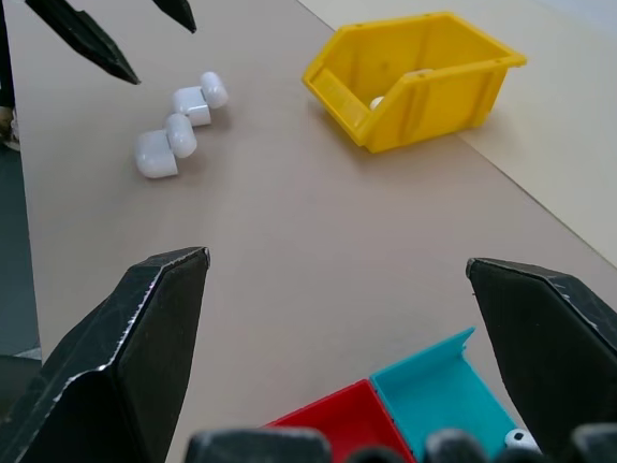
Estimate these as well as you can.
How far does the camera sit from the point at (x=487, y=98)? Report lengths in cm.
Somewhere near 39.4 cm.
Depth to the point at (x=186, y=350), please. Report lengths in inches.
About 3.2 in.
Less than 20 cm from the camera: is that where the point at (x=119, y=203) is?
no
